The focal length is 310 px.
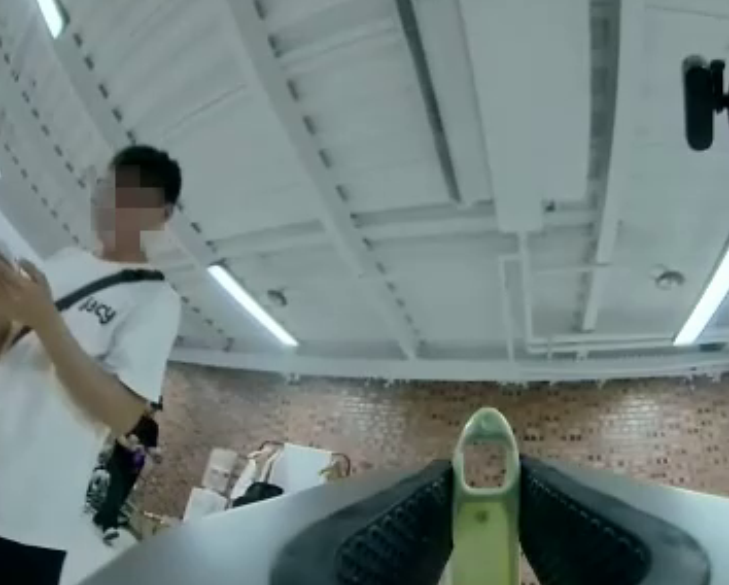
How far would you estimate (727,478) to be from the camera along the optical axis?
1111mm

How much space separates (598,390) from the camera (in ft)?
7.322

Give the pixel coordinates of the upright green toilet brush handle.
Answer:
(487,583)

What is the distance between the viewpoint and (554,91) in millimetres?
1007

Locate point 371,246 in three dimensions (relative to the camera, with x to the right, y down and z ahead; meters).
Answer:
(0.050, -0.376, 2.577)

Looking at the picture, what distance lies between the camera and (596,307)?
1955 mm

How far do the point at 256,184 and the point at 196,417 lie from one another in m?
3.441

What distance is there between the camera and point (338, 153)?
6.611 feet

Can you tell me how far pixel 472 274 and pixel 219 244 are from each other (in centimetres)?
247.3

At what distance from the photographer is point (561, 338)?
7.382ft

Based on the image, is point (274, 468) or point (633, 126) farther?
point (274, 468)

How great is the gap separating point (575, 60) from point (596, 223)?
1149 mm

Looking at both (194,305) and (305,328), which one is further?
(194,305)

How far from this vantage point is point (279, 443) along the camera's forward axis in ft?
9.711

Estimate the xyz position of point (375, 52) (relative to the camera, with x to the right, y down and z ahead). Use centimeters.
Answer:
(-2.4, -124.8, 145.4)

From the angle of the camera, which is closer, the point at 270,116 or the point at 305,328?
the point at 270,116

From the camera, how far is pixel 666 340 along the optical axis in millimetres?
1791

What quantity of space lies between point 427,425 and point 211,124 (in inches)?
120.22
